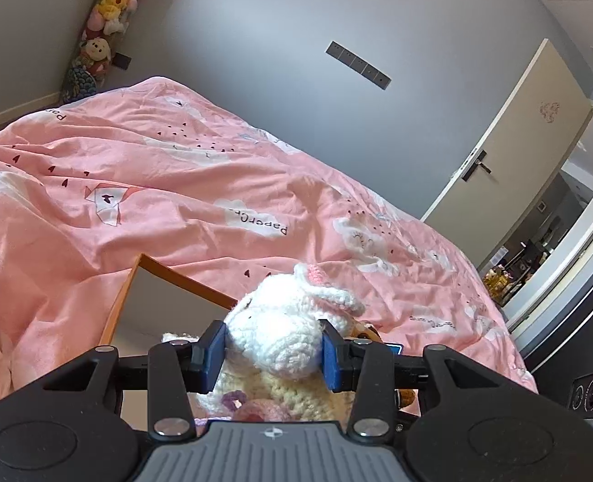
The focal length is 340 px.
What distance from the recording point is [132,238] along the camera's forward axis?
440 mm

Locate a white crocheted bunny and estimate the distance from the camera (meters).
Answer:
(279, 331), 0.127 meters

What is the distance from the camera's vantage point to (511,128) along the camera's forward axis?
1.912m

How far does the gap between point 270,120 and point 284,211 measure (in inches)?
56.47

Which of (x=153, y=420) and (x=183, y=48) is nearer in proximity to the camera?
(x=153, y=420)

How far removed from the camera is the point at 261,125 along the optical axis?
6.731 feet

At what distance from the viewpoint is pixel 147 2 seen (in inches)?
61.89

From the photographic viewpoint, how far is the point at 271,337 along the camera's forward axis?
0.413 feet

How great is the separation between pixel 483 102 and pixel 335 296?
7.813 ft

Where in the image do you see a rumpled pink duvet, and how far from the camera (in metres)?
[134,198], 0.524 metres

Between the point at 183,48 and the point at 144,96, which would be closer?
the point at 144,96

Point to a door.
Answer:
[511, 134]

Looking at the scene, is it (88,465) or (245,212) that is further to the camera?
(245,212)

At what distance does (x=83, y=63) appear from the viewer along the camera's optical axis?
1.532m

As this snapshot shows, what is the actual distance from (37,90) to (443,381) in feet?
7.213

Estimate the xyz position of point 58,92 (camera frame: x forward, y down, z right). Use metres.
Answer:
(1.634, -0.976, -1.504)

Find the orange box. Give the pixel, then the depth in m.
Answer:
(179, 277), 0.324 m

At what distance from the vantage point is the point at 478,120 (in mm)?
1991

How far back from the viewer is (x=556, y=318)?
5.505 feet

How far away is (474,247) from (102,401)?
9.203ft

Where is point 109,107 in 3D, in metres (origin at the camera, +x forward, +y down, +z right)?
(0.754, -0.359, -0.489)
